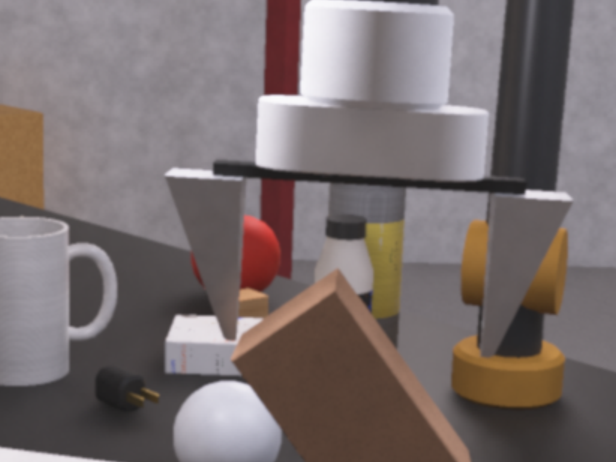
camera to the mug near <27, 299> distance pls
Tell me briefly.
Somewhere near 39 inches.
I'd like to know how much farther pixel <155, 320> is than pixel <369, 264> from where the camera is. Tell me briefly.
It's 7 inches deeper.
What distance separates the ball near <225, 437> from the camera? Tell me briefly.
Roughly 32 inches.
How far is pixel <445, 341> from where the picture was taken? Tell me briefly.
Its depth is about 46 inches.
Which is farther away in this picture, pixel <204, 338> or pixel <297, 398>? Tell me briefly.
My answer is pixel <204, 338>.
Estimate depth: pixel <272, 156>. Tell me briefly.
Approximately 22 inches.
